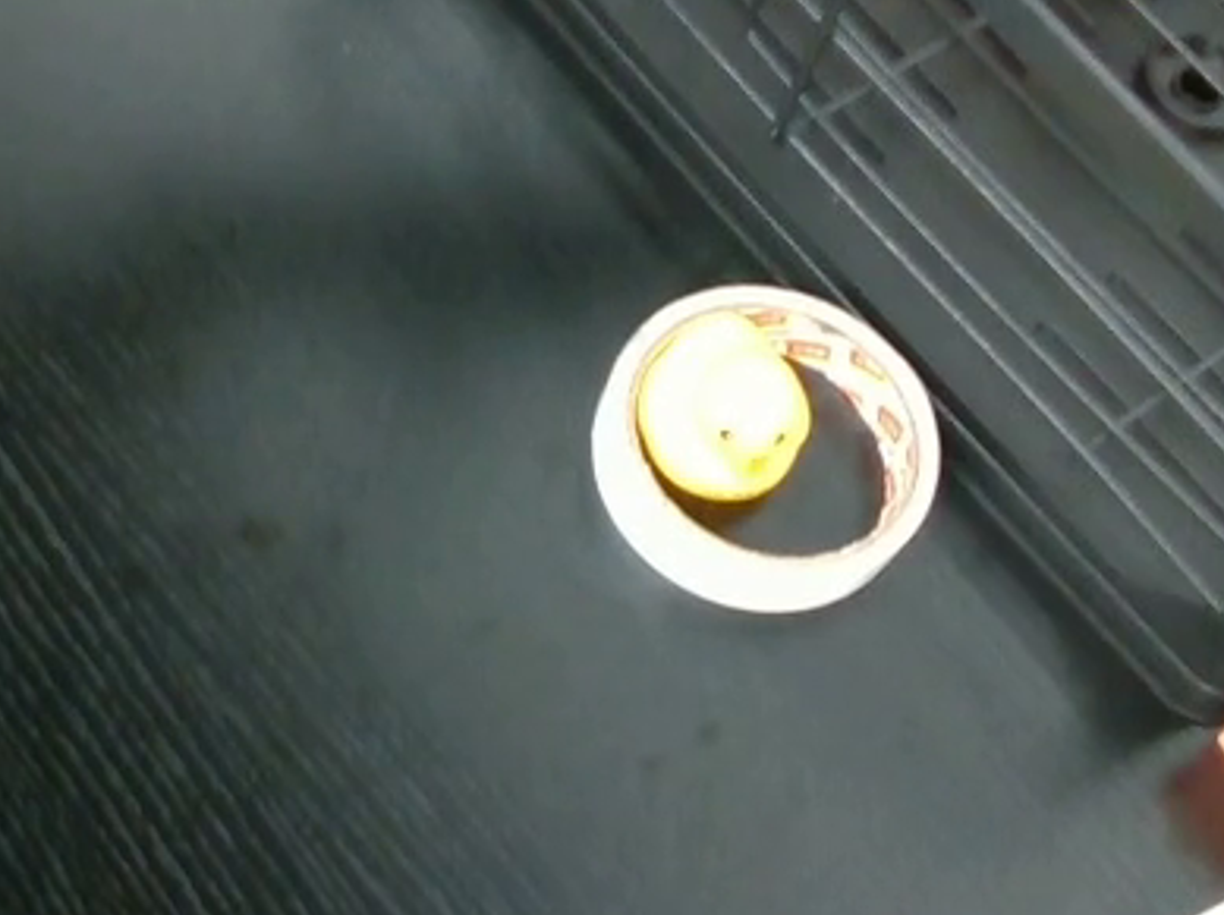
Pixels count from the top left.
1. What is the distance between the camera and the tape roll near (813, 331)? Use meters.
0.536 m.
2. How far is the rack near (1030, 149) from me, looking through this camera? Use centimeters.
57.7 cm.
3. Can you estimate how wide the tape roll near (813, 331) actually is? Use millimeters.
91 mm.
